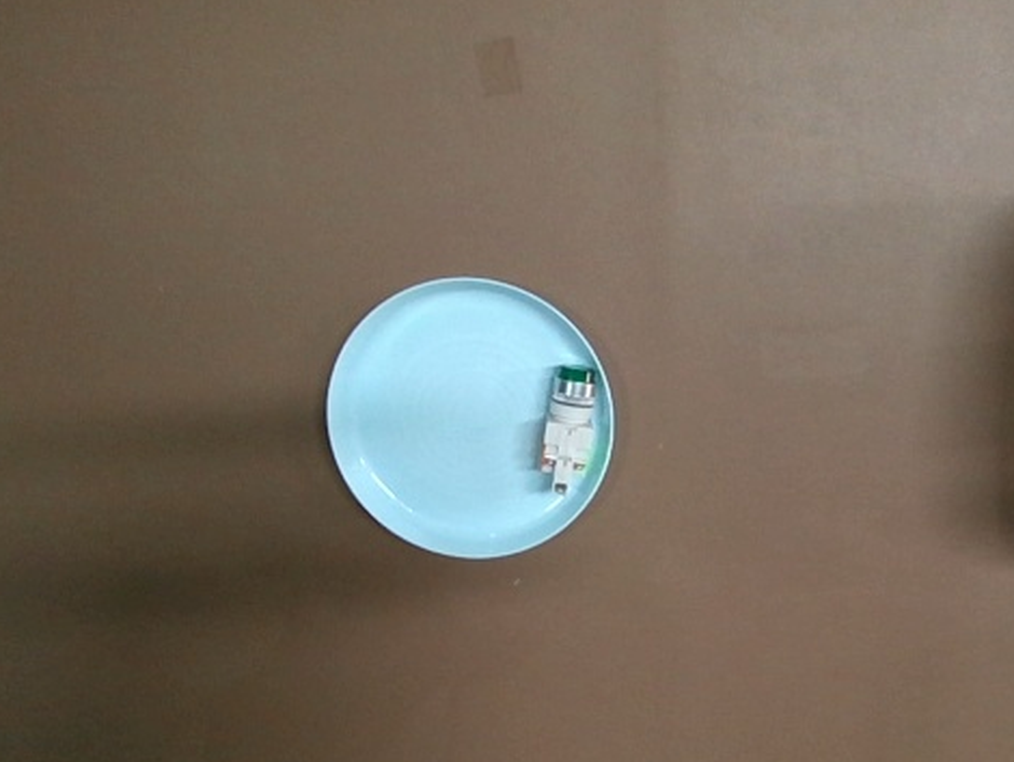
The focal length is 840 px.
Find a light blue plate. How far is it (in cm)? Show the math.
Position in the image: (441, 385)
Opposite edges: (329, 418), (613, 418)
Size in the image = 613 - 329 = 284 px
Real size ~ 18.4 cm
Depth = focal length * real size / size in the image = 840 * 18.4 / 284 = 54.4 cm
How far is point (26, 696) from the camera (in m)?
0.60
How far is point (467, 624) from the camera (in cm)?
59.8
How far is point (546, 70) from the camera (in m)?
0.49
